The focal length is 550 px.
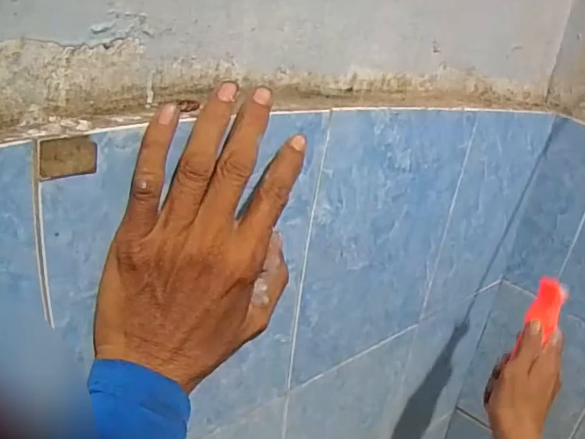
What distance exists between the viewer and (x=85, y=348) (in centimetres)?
30.0

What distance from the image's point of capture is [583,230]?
0.617m

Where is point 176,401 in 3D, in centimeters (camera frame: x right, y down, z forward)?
(-6.8, 9.5, 28.4)

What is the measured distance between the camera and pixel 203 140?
29.1 cm

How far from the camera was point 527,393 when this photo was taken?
460 millimetres

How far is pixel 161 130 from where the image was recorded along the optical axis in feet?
0.912

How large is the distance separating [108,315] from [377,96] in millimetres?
279

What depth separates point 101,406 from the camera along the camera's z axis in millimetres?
251

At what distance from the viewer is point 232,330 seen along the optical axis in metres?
0.310

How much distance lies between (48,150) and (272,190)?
12.9 cm

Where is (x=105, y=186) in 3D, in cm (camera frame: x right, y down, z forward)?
(-10.0, -2.0, 27.6)

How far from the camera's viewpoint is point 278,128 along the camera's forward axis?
346mm

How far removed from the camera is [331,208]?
1.354 feet

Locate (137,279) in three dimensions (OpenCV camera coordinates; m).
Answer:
(-0.085, 0.028, 0.284)
